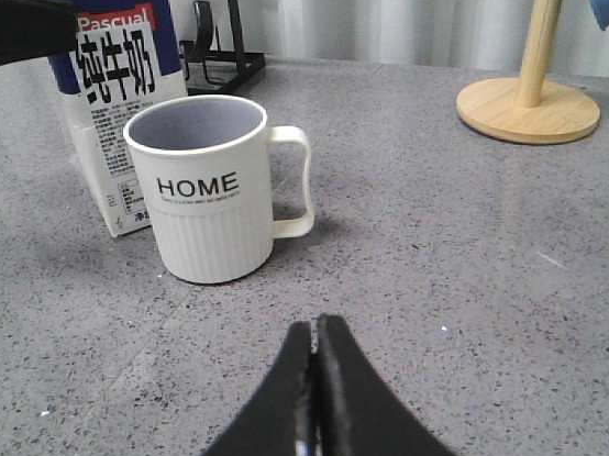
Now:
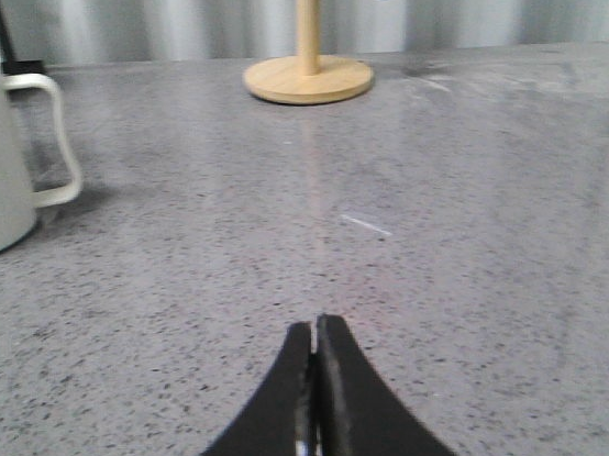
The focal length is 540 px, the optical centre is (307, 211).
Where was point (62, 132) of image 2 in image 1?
[307, 179]
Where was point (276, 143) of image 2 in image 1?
[489, 191]
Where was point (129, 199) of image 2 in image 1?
[348, 237]
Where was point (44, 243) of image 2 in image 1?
[279, 274]
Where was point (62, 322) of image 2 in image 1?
hidden
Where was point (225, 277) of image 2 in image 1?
[444, 354]
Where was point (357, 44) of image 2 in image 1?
[580, 62]
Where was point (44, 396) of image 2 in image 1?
hidden
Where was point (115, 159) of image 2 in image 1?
[333, 185]
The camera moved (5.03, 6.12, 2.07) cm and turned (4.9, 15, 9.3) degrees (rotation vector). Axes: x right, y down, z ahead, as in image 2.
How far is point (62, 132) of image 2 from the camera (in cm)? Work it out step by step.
Same point in image 1: (307, 179)
Lens distortion: small
Without the rotation = (307, 179) rotated by (-4.9, -15, -9.3) degrees = (161, 237)
Parallax in y = 237 - 132 = 105 px
Pixels from centre = 237 - 211 = 26 px
Depth = (focal length × move down - pixels from centre × move ahead) / parallax = (540 × 6.12 - 26 × 2.07) / 105 = (3304.8 - 53.82) / 105 = 3250.98 / 105 = 31.0 cm
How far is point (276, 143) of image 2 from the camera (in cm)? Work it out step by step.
Same point in image 1: (489, 191)
Lens distortion: small
Without the rotation = (489, 191) rotated by (-4.9, -15, -9.3) degrees = (340, 221)
Parallax in y = 221 - 143 = 78 px
Pixels from centre = 221 - 211 = 10 px
Depth = (focal length × move down - pixels from centre × move ahead) / parallax = (540 × 6.12 - 10 × 2.07) / 78 = (3304.8 - 20.7) / 78 = 3284.1 / 78 = 42.1 cm
